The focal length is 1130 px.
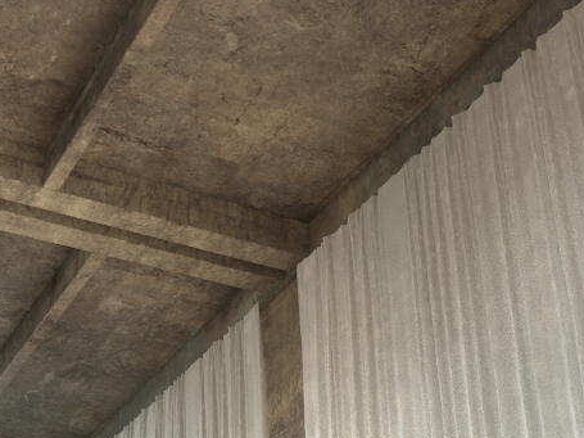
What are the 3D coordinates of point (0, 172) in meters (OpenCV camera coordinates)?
(-3.35, -0.52, 13.19)

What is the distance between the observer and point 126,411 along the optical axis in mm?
19746

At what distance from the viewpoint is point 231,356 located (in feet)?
52.0

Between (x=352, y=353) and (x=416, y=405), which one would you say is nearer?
(x=416, y=405)

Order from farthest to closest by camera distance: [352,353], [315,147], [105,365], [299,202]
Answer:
[105,365]
[299,202]
[315,147]
[352,353]

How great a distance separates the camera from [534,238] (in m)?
10.6

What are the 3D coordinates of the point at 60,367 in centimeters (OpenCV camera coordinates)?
(-383, 247, 1861)

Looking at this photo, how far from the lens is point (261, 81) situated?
12766 mm

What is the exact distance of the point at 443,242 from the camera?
11907 millimetres

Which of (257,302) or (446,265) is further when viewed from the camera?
(257,302)

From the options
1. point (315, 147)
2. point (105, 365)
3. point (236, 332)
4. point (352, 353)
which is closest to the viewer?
point (352, 353)

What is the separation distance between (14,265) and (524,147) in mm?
7870

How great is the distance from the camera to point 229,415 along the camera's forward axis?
15.6m

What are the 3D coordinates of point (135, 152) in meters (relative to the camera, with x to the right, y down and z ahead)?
(-1.88, -0.78, 13.76)

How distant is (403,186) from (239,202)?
2.67 meters

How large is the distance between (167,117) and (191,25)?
1.55 m

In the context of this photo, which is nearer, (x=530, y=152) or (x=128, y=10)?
(x=530, y=152)

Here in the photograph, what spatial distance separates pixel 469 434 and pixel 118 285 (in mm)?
7193

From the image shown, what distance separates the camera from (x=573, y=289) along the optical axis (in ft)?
32.2

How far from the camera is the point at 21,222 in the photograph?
14.0 meters

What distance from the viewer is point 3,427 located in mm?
20588

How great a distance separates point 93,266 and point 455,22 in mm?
5796

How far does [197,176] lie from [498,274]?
15.4 feet
